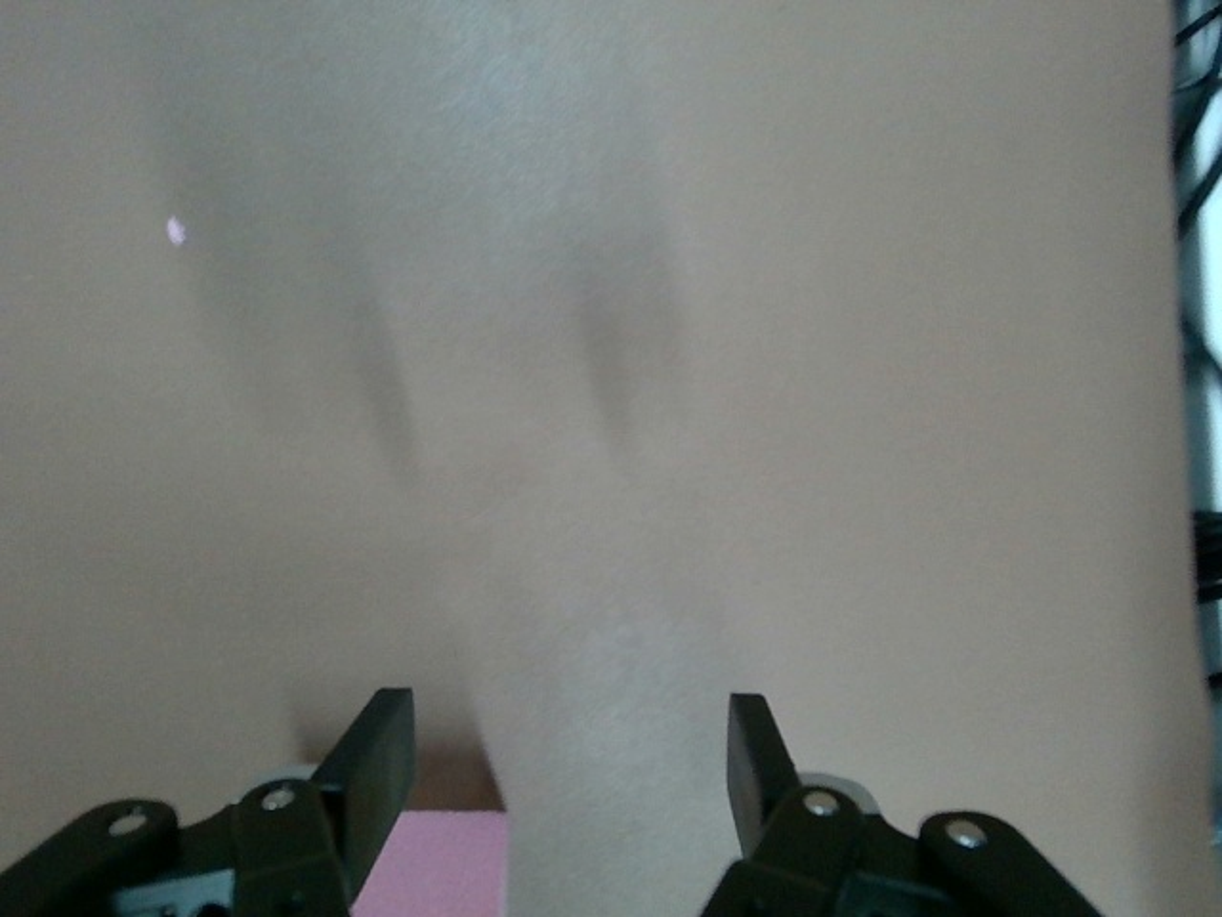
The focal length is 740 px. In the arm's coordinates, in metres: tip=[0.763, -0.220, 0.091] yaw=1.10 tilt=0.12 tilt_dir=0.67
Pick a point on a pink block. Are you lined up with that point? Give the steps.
Pink block: pixel (443, 864)
Spot straight below the gripper: (558, 607)
Gap right in the picture ≈ -0.040 m
Gap up in the picture ≈ -0.075 m
Picture right, in the arm's axes = (cos(yaw), sin(yaw)) = (cos(1.10), sin(1.10)) = (0.454, 0.891)
Picture up, in the arm's axes = (-sin(yaw), cos(yaw)) = (-0.891, 0.454)
Move = gap right · picture right + gap up · picture up = -0.040 · (0.454, 0.891) + (-0.075) · (-0.891, 0.454) = (0.049, -0.070) m
Goal = tip + move = (0.763, -0.220) + (0.049, -0.070) = (0.812, -0.290) m
Length of the move = √(0.049² + (-0.070)²) = 0.085 m
Lined up (within 0.02 m)? 0.085 ≥ 0.02, so no
